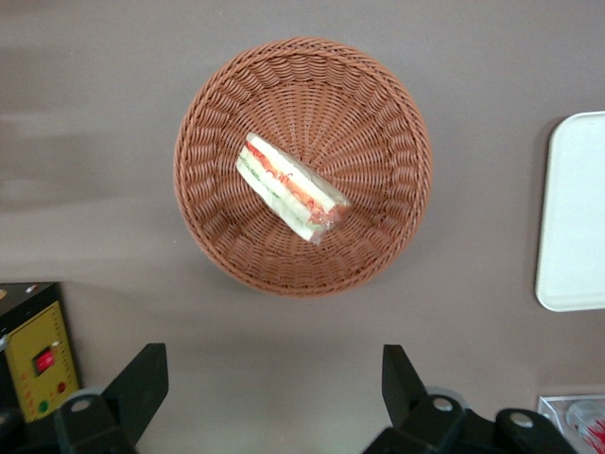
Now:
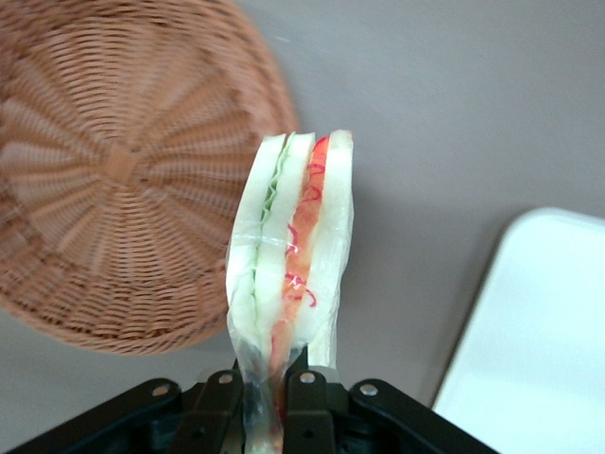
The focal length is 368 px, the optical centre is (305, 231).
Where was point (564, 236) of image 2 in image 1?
[590, 127]
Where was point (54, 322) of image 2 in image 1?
[289, 286]
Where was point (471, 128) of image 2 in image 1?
[510, 80]
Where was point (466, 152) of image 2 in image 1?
[511, 96]
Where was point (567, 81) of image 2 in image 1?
[562, 31]
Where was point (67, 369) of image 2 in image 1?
[282, 330]
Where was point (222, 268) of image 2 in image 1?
[381, 219]
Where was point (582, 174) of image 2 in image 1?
[589, 84]
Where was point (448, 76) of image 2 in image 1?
[487, 53]
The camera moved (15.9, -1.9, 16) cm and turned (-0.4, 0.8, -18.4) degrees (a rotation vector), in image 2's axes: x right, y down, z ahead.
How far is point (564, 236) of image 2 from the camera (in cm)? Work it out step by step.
In image 1: (590, 127)
Lens distortion: small
Without the rotation = (590, 127) rotated by (0.4, -0.8, 18.4) degrees = (601, 219)
Shift in x = 601 - 564 = 37 px
Pixels from centre = 601 - 305 = 296 px
Depth = (focal length * move right - pixels from centre * move ahead) / shift = (368 * 15.9 - 296 * 16) / 37 = (5851.2 - 4736) / 37 = 1115.2 / 37 = 30.1 cm
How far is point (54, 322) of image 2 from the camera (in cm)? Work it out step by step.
In image 1: (289, 286)
Lens distortion: small
Without the rotation = (289, 286) rotated by (0.4, -0.8, 18.4) degrees = (268, 275)
Shift in x = 268 - 54 = 214 px
Pixels from centre = 268 - 305 = -37 px
Depth = (focal length * move right - pixels from centre * move ahead) / shift = (368 * 15.9 - (-37) * 16) / 214 = (5851.2 - (-592)) / 214 = 6443.2 / 214 = 30.1 cm
